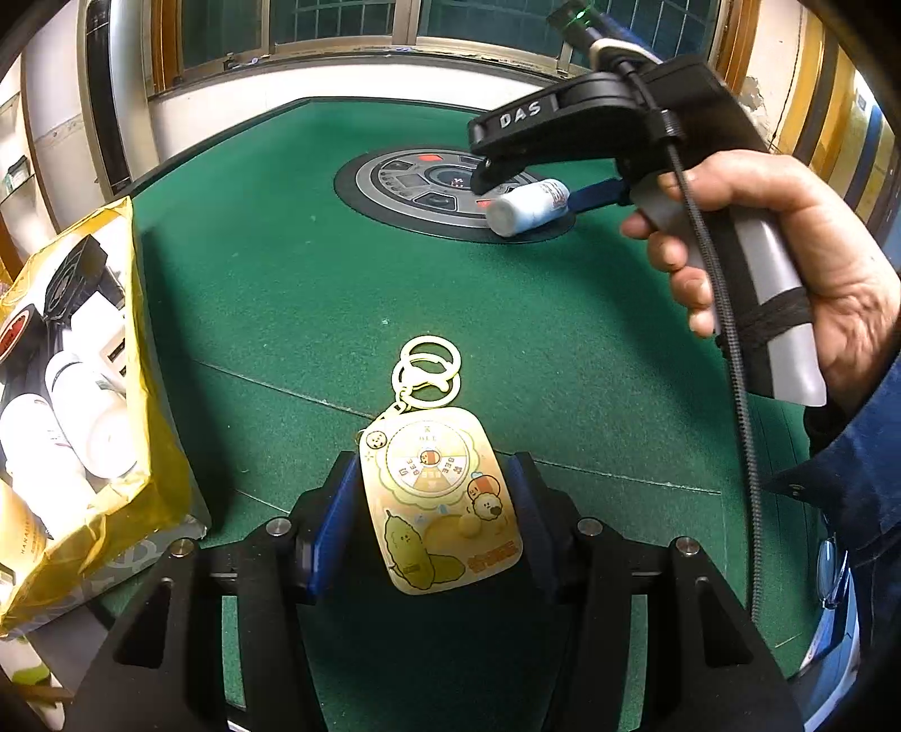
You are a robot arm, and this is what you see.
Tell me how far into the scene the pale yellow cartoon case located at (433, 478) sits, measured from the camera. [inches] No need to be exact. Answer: 4 inches
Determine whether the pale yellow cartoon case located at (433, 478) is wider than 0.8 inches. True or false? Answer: true
